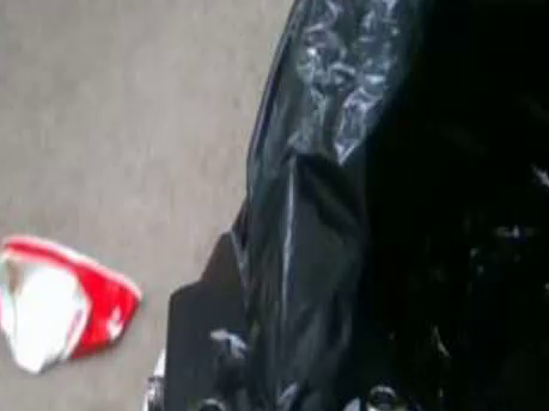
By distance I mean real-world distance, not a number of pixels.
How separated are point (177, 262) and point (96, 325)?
0.116 meters

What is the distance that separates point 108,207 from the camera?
68.9cm

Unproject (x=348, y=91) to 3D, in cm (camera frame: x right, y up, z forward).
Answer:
(1.5, 1.8, 13.0)

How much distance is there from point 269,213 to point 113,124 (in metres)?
0.687

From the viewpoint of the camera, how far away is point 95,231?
0.665 m

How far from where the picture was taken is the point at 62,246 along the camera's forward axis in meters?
0.649

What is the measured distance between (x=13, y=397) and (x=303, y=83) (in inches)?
19.65

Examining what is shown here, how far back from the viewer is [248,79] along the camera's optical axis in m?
0.842

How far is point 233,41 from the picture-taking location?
0.891 metres

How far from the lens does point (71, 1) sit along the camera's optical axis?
3.095 feet

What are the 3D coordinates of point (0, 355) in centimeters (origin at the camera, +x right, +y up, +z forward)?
(-27.9, -11.5, 56.1)

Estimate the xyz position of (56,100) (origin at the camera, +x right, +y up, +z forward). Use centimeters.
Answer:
(-30.6, 11.1, 79.9)

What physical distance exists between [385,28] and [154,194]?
596 millimetres

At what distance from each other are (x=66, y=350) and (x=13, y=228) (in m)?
0.179

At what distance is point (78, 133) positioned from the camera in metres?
0.761

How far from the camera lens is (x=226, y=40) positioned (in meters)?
0.894

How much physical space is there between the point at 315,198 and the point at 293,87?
2.1cm

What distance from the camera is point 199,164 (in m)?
0.736
